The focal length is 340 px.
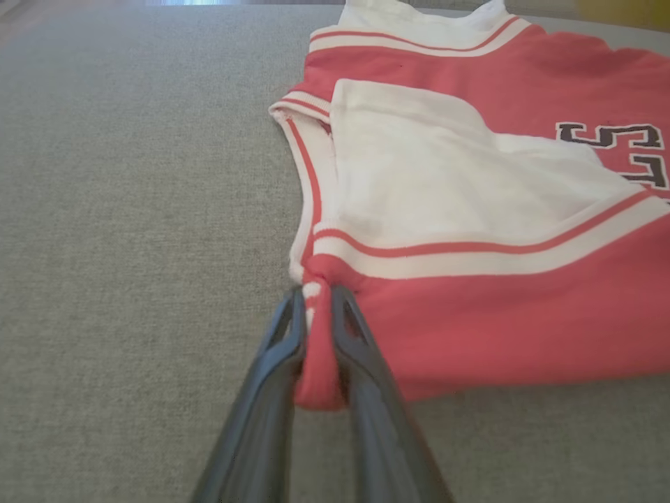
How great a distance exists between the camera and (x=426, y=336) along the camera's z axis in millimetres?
119

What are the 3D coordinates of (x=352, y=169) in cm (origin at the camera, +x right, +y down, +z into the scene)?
(0.8, -3.8, 16.2)

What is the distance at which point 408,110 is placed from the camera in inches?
7.33

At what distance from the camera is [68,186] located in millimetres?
155

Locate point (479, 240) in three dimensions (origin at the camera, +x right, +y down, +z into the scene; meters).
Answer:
(0.057, -0.004, 0.137)

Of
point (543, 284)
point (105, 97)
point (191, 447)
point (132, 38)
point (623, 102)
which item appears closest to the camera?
point (191, 447)

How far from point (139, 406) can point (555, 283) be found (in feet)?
0.515

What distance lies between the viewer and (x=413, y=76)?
21.5cm

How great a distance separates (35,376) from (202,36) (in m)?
0.261

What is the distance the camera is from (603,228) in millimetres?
145

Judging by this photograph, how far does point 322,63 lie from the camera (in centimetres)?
22.0

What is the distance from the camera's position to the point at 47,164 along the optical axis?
0.164m

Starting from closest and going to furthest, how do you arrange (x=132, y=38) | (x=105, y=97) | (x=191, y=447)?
(x=191, y=447), (x=105, y=97), (x=132, y=38)

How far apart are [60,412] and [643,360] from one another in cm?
20.7

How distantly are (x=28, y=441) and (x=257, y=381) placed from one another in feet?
0.309

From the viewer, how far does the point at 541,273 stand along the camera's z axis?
0.133 meters

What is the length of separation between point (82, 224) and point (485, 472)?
18.5 centimetres

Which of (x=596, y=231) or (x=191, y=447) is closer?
(x=191, y=447)

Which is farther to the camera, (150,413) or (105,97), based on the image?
(105,97)

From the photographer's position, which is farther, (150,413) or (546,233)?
(546,233)

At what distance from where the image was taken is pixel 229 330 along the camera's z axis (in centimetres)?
12.4

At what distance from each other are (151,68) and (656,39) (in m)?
0.450

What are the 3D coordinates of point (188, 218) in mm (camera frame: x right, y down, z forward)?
(-65, -15, 148)
